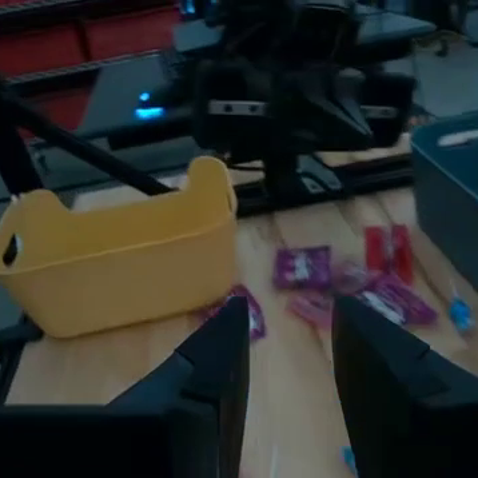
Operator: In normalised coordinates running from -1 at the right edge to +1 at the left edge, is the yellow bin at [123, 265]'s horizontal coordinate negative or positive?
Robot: positive
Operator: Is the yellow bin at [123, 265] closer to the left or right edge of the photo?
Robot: left
